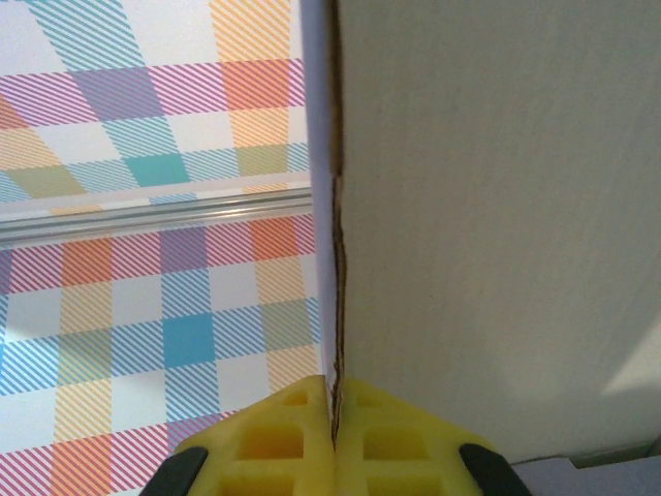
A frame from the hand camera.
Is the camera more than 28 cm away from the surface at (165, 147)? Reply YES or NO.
YES
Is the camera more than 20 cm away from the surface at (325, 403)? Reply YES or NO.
NO
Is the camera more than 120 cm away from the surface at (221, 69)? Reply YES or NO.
NO
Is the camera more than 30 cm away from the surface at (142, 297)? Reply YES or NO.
YES
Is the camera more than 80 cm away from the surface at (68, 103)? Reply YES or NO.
NO
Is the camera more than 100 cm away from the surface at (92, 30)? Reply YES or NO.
NO
